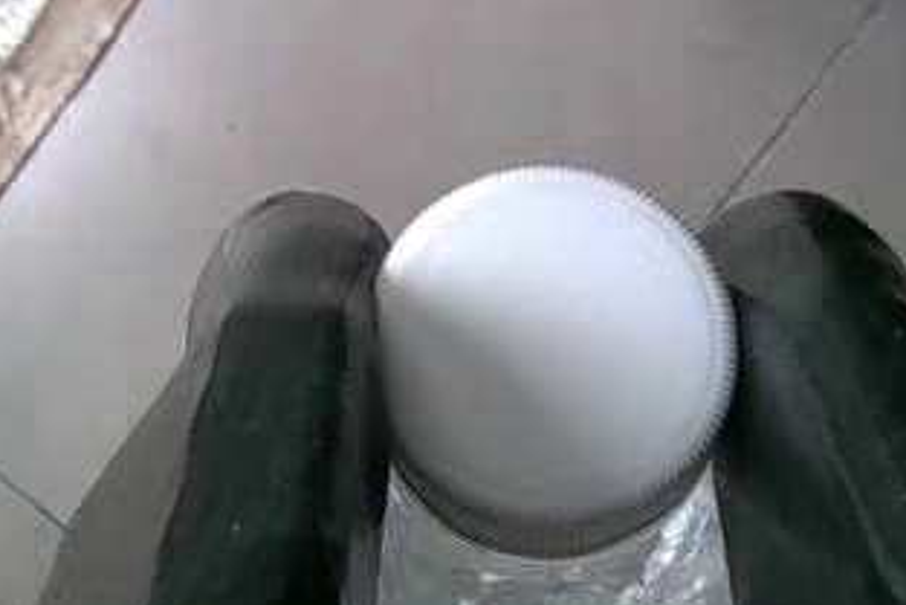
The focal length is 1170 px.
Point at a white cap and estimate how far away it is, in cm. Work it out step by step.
Pixel: (557, 319)
Endpoints: (539, 170), (581, 550)
Size in the image = √((581 − 539)² + (550 − 170)²) = 382 px
Physical size ≈ 2.7 cm
Distance from the camera = focal length × physical size / size in the image = 1170 × 2.7 / 382 = 8.3 cm
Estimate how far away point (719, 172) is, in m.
0.650
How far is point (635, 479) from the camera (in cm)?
7.8
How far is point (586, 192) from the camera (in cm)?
8.6
